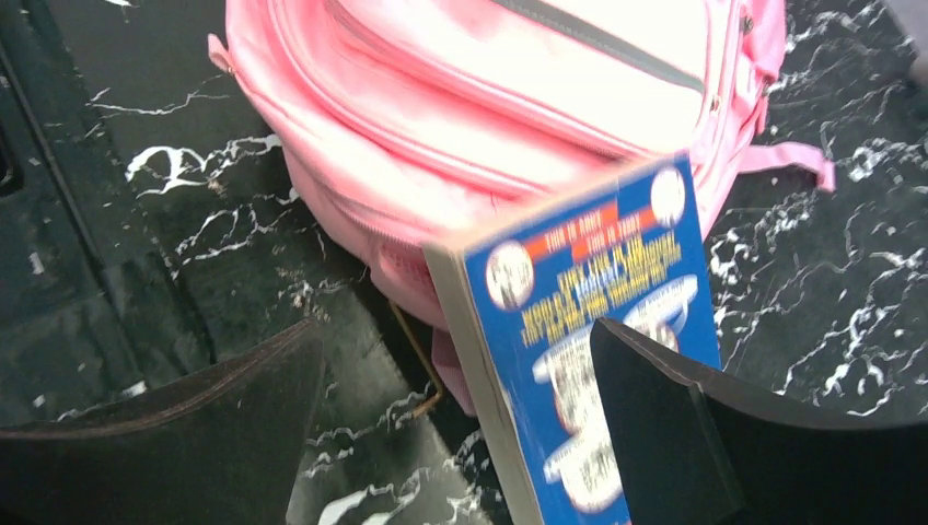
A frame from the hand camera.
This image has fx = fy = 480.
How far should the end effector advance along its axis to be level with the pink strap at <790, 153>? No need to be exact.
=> 22 centimeters.
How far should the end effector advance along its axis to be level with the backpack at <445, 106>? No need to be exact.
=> 12 centimeters.
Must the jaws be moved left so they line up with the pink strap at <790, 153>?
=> no
